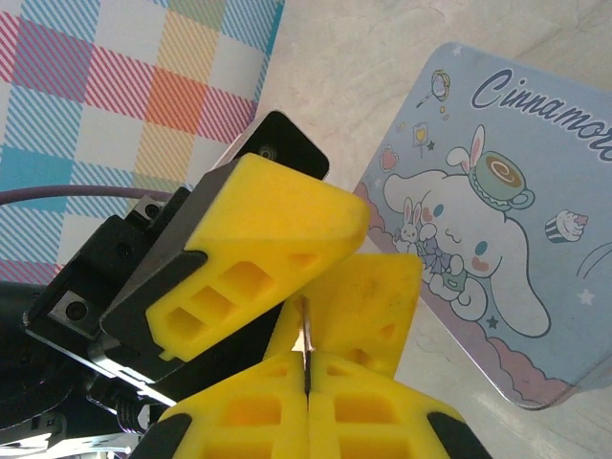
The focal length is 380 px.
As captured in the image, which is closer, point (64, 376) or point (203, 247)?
point (203, 247)

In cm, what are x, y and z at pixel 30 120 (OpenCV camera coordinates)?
(-39.3, -16.0, 53.8)

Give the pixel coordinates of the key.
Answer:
(304, 329)

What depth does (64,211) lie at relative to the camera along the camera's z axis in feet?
1.953

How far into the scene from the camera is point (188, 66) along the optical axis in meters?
0.622

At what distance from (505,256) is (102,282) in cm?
17.4

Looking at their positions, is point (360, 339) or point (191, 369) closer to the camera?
point (360, 339)

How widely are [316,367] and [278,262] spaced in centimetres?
2.4

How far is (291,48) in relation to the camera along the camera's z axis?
1.850 feet

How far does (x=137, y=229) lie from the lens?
131mm

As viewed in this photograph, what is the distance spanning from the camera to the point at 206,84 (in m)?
0.644

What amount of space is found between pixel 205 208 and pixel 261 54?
0.665m

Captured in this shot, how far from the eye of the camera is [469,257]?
0.642 feet

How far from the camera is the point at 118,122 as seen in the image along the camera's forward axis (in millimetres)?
595

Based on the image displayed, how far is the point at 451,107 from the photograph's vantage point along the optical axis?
0.710 feet

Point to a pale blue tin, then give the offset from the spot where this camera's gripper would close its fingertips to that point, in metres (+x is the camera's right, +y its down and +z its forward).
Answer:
(478,220), offset (0.090, -0.040, 0.101)

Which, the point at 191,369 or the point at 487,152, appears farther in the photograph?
the point at 487,152

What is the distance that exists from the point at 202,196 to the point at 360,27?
1.334 feet

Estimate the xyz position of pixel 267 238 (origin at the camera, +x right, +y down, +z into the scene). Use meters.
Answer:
(-0.007, 0.002, 0.080)
